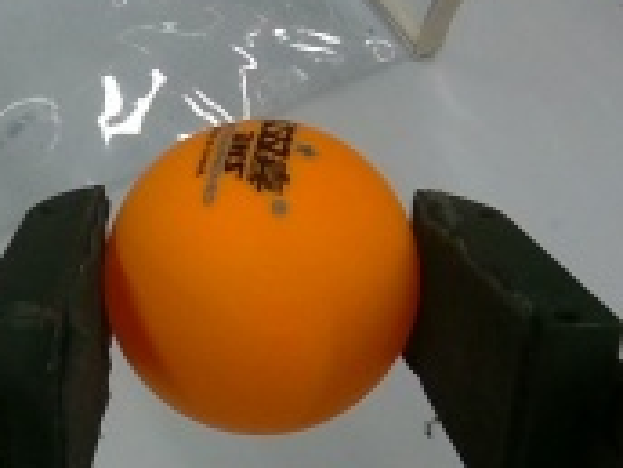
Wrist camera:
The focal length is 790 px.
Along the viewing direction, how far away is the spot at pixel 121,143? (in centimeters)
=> The camera is 27.3 cm from the spot at pixel 121,143.
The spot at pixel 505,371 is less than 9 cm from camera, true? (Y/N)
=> Y
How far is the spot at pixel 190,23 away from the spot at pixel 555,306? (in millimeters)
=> 254 mm
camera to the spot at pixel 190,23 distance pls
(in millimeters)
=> 301 mm.
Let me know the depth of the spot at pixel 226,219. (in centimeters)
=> Approximately 7.3 cm.
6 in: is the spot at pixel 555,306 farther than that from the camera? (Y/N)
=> N
